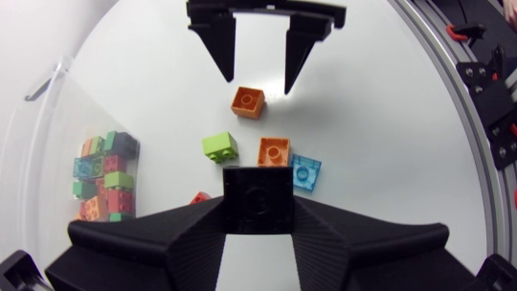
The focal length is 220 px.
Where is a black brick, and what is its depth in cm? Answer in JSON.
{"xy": [258, 199], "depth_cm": 9.9}
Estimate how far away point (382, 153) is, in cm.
24.7
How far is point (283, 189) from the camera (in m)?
0.10
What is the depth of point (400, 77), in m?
0.28
